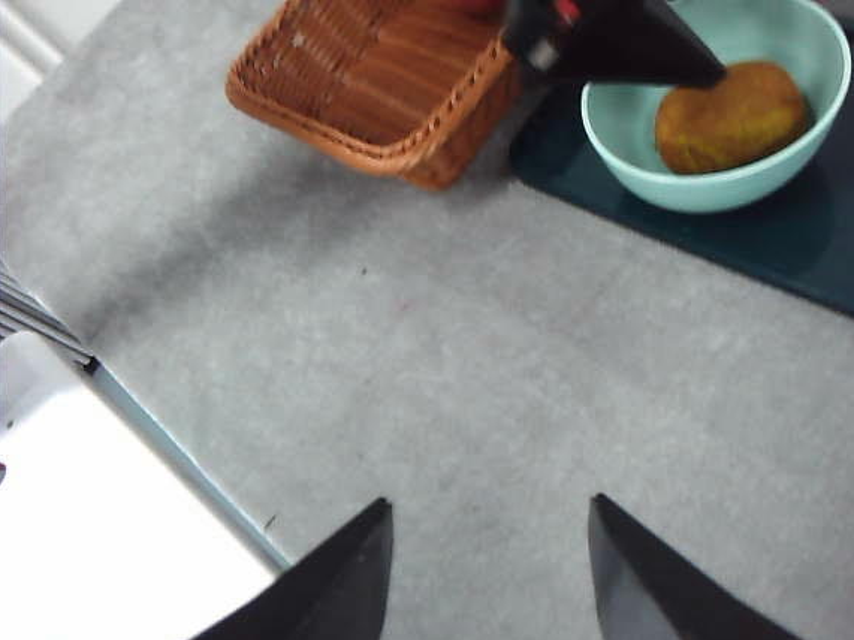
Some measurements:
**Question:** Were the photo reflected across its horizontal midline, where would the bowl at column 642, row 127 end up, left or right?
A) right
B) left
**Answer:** A)

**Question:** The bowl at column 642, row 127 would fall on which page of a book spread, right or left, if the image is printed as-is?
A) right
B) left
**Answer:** A)

